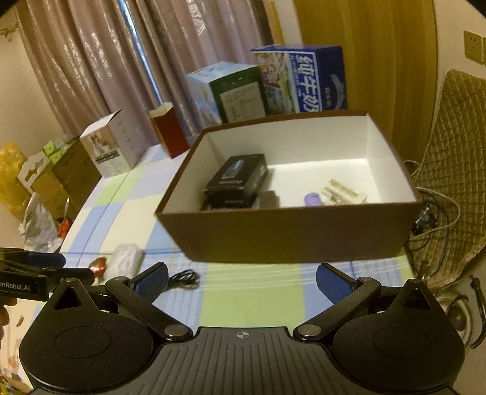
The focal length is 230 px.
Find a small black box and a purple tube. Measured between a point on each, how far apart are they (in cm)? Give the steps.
Small black box: pixel (233, 187), depth ≈ 37.5 cm
Purple tube: pixel (311, 199), depth ≈ 36.0 cm
Difference across the image ≈ 12.9 cm
Depth difference = 37.5 - 36.0 = 1.5 cm
Distance = √(difference across the image² + depth difference²) = √(12.9² + 1.5²) = 13.0 cm
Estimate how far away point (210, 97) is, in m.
0.474
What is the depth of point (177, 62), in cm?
118.1
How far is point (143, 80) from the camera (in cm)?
122.9
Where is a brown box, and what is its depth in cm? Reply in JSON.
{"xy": [307, 150], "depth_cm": 44.8}
